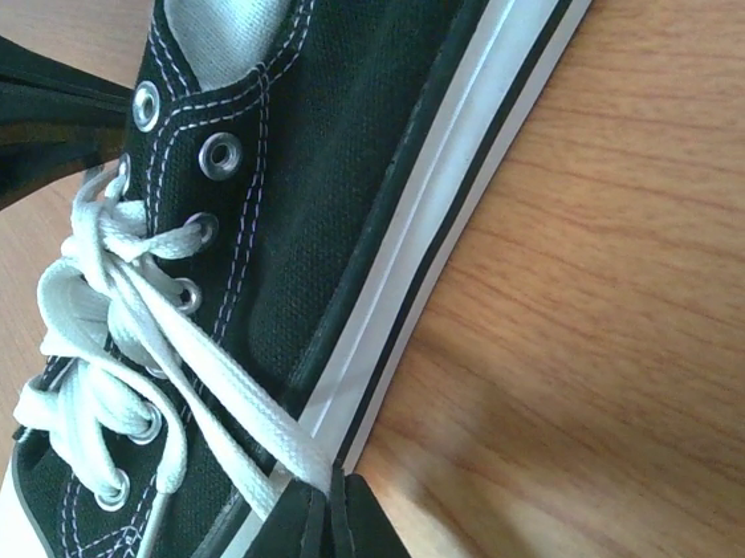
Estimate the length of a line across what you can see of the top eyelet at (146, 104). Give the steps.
True size ~ 1.0 cm
Edge pixels: (146, 81), (146, 131)
Size in pixels = 131 - 81 = 50 px
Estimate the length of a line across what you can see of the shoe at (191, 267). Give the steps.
True size ~ 7.4 cm
Edge pixels: (73, 208), (393, 370)
Size in pixels = sqrt((393 - 73)**2 + (370 - 208)**2) = 359 px
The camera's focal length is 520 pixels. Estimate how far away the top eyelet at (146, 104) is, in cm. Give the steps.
Depth = focal length * true size / size in pixels = 520 * 1.0 / 50 = 10.4 cm
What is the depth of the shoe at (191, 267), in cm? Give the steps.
Depth = focal length * true size / size in pixels = 520 * 7.4 / 359 = 10.7 cm
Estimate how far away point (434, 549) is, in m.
0.104
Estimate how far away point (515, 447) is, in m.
0.096
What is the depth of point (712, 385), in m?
0.077
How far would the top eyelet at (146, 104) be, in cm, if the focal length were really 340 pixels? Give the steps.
Depth = focal length * true size / size in pixels = 340 * 1.0 / 50 = 6.8 cm
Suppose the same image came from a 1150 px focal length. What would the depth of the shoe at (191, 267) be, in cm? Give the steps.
Depth = focal length * true size / size in pixels = 1150 * 7.4 / 359 = 23.7 cm
